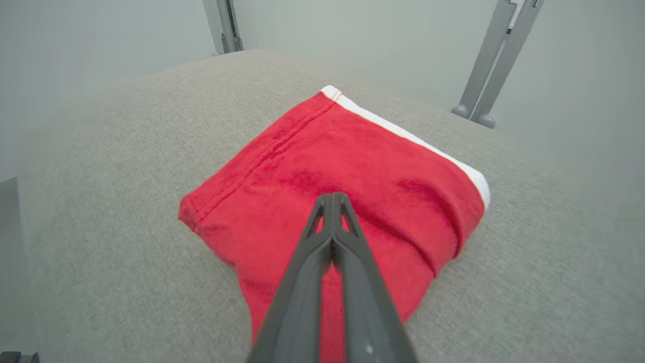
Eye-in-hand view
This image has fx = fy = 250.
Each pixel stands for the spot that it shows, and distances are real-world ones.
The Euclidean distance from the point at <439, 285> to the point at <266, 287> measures 11.3 cm.
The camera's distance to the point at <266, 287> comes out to 13.0 cm.
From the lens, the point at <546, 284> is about 16.5 cm away.
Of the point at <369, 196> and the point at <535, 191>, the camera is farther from the point at <535, 191>.
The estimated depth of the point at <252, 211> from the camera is 15.8 cm.
